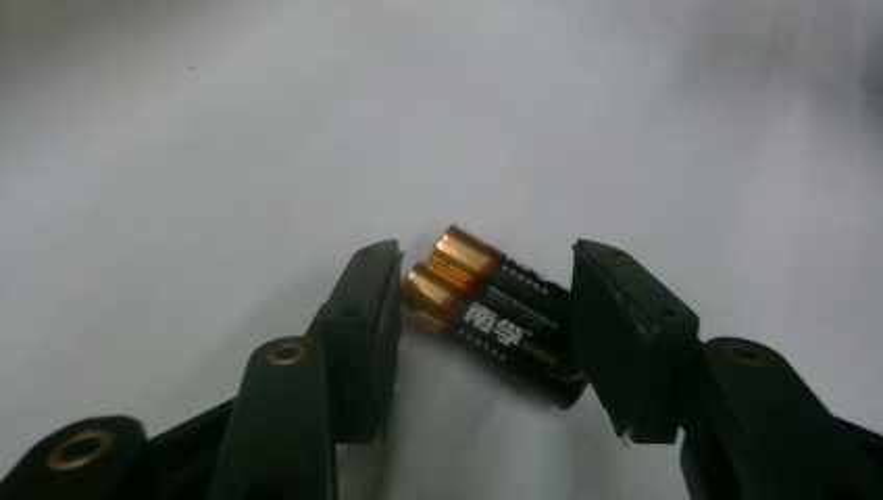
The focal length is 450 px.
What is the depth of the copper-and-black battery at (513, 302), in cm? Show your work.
Physical size ≈ 2.5 cm
Edges: (481, 355), (532, 271)
Size in the image = √((532 − 481)² + (355 − 271)²) = 98 px
Depth = focal length × physical size / size in the image = 450 × 2.5 / 98 = 11.5 cm
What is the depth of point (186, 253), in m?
0.116
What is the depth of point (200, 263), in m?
0.115
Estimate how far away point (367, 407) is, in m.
0.068
